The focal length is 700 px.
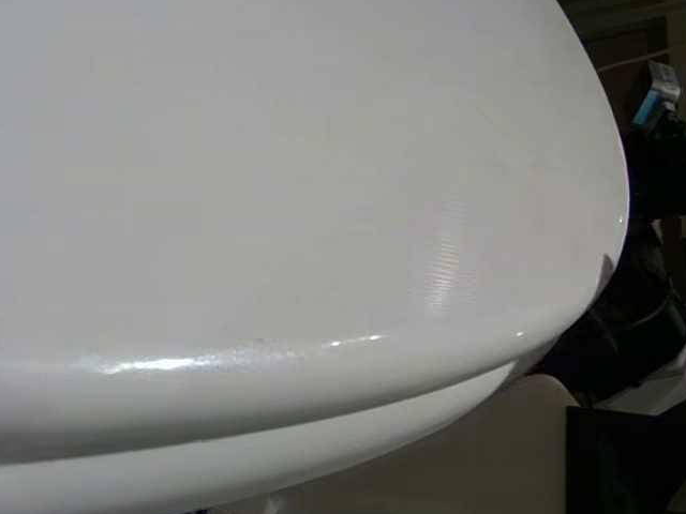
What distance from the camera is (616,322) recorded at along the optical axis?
58.7 cm

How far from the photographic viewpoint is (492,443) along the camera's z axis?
0.33 meters

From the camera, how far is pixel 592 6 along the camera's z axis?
0.97 metres

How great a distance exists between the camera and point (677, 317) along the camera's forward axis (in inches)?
23.18

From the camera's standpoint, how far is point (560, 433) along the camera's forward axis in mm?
314

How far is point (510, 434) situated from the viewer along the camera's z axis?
329 millimetres

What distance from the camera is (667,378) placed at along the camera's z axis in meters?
0.60

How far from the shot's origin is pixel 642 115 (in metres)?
0.49

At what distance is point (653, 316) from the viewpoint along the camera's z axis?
22.82 inches
